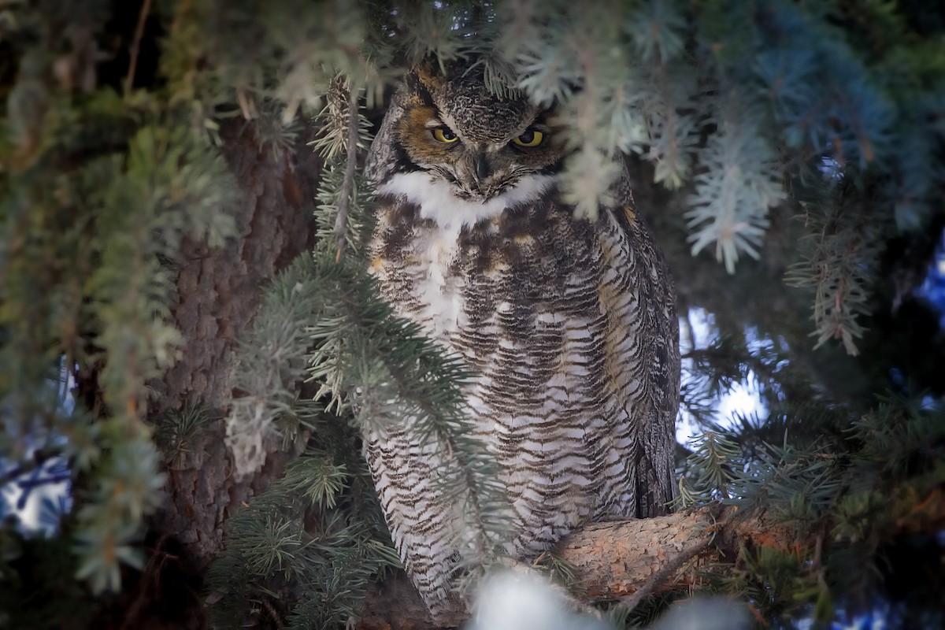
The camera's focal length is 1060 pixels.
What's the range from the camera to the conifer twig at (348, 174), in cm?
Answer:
89 cm
